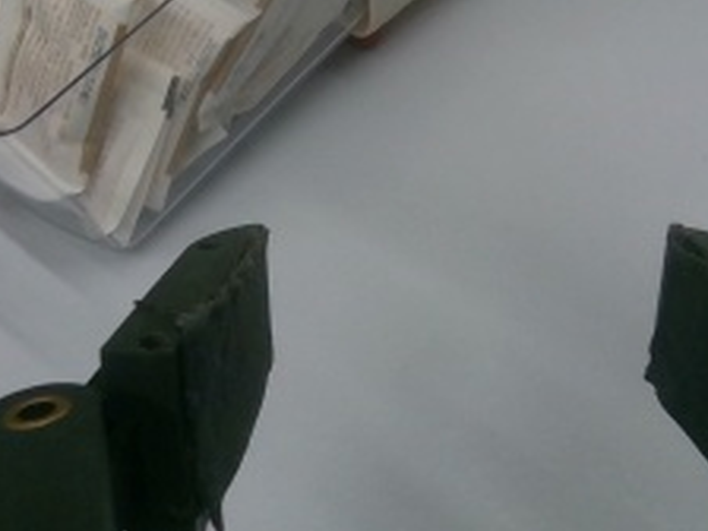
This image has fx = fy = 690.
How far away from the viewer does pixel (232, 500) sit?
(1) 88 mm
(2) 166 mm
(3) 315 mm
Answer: (2)
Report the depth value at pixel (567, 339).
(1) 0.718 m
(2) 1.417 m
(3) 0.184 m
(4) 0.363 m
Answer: (3)
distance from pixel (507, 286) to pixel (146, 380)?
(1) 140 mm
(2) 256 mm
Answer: (1)
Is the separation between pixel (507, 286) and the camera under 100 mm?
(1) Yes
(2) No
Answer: (2)
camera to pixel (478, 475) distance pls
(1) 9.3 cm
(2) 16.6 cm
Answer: (2)
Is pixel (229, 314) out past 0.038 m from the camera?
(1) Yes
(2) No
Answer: (1)
